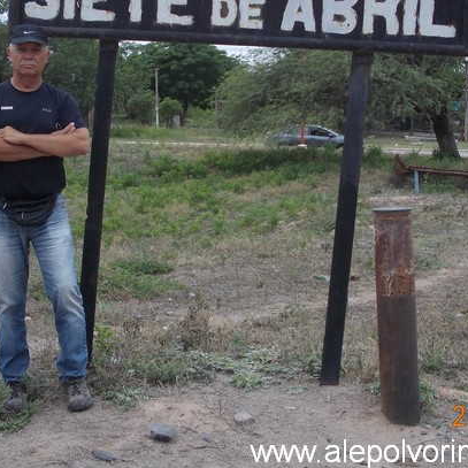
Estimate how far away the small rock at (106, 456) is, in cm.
441.7
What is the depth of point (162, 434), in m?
4.626
